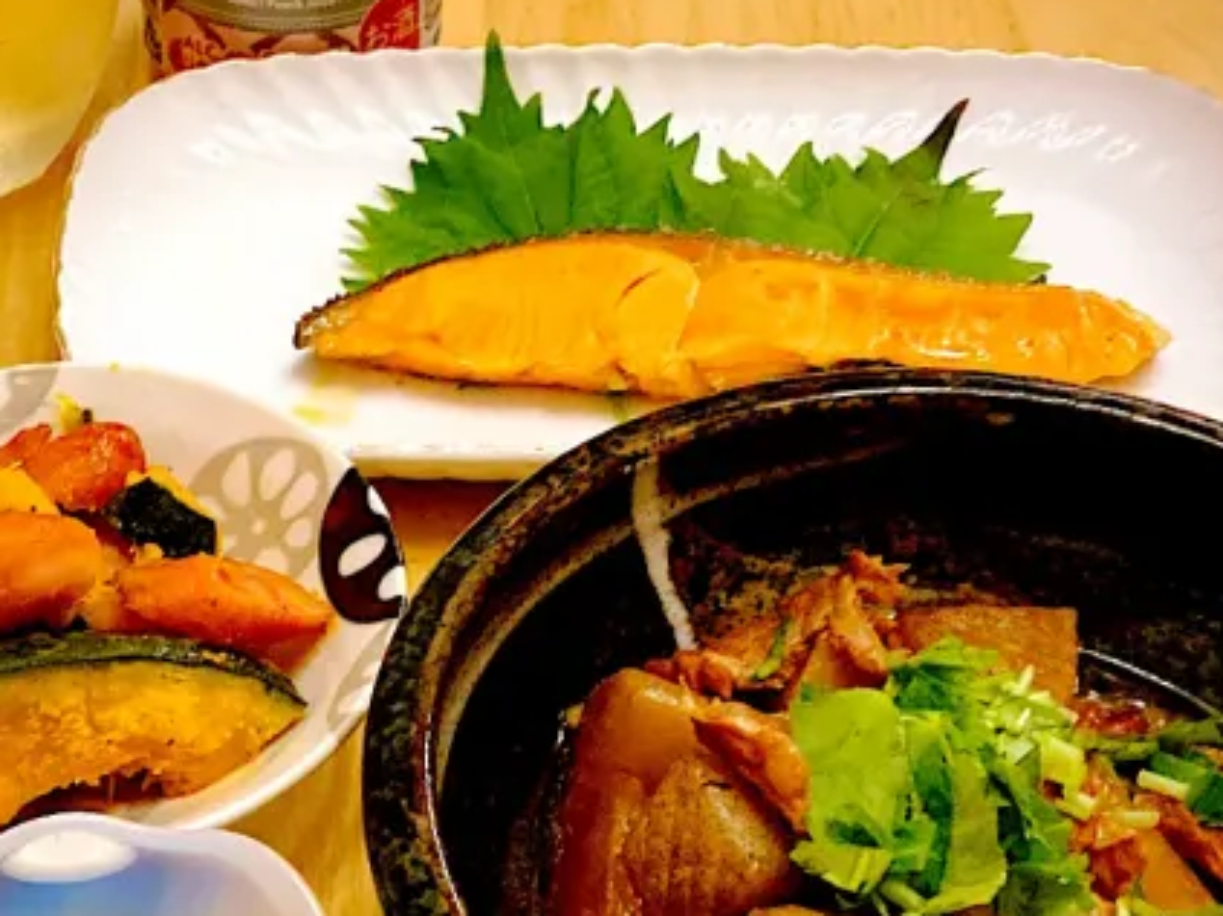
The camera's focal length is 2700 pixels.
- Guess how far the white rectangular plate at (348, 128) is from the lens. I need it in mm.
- 530 millimetres
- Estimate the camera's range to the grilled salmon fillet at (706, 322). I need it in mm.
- 480 millimetres
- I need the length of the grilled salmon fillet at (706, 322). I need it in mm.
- 151 millimetres
